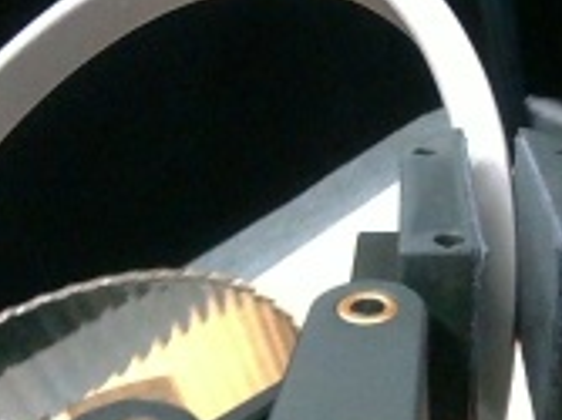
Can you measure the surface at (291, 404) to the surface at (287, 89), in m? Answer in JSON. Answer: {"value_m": 1.53}
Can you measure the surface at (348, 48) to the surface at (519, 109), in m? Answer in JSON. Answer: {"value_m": 0.44}
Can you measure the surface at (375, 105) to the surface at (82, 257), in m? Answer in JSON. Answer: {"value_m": 0.72}
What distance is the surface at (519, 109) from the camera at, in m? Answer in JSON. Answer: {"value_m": 1.68}
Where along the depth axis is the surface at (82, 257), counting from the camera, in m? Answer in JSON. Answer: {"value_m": 1.44}
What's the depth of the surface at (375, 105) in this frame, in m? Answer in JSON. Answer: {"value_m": 1.71}
